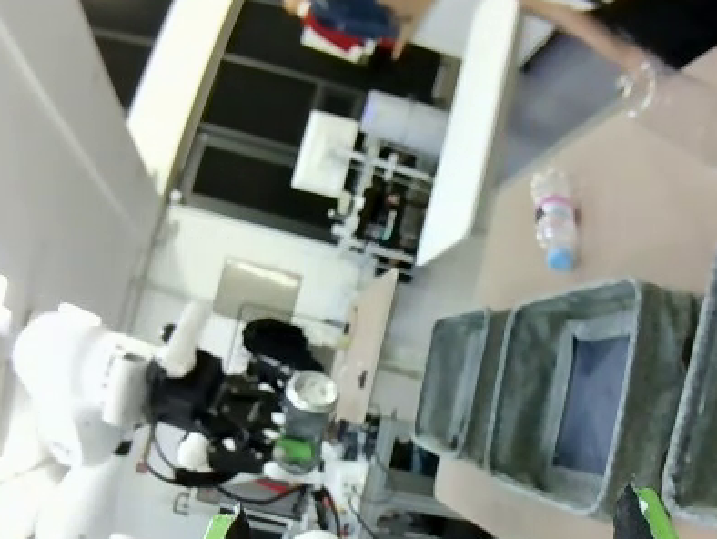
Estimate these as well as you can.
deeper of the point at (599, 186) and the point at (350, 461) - the point at (350, 461)
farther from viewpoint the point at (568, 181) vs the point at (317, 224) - the point at (317, 224)
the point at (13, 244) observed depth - 308 centimetres
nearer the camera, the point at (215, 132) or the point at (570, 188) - the point at (570, 188)
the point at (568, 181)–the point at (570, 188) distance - 1 centimetre
